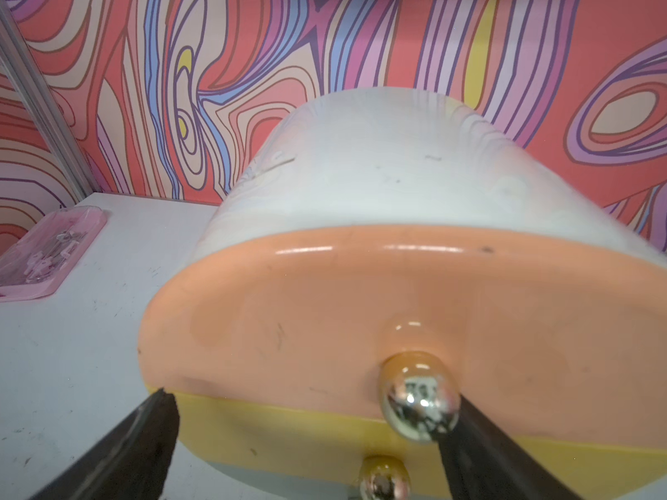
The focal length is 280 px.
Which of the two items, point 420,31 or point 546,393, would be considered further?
point 420,31

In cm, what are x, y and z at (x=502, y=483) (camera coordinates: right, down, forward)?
(3.8, 5.0, 6.7)

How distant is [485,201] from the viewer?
0.253 feet

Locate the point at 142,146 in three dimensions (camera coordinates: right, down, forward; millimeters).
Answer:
(-382, -193, 529)

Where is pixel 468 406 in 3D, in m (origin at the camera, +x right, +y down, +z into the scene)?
(0.039, 0.043, 0.085)

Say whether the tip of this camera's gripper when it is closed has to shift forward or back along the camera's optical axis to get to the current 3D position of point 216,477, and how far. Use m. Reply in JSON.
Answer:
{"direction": "forward", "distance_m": 0.140}

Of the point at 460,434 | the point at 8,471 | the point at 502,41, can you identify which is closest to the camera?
the point at 460,434

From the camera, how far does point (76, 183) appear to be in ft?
1.847

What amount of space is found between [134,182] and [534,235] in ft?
2.349

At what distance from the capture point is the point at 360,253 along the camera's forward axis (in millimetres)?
63

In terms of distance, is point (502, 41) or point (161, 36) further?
point (161, 36)

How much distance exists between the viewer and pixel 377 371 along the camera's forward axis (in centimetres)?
8.1

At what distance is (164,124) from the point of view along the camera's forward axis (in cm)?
50.0

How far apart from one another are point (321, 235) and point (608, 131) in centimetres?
55.2

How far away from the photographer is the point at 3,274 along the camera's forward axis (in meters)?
0.370

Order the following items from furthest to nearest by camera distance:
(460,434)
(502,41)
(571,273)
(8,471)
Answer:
(502,41), (8,471), (460,434), (571,273)

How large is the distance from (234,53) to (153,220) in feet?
1.015

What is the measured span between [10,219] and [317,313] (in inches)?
27.68

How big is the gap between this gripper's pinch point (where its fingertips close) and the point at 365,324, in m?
0.043

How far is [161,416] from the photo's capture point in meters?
0.080

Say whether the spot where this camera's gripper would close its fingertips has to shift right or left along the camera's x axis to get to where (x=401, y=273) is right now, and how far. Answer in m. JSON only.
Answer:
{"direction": "right", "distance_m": 0.022}

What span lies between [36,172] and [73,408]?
0.483 m

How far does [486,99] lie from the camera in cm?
42.2

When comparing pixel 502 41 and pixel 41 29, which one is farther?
pixel 41 29

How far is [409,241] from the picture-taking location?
6.2cm

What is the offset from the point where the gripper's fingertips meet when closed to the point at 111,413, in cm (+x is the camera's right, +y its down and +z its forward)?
(-21.6, 10.3, 16.9)

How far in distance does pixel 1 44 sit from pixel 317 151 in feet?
2.225
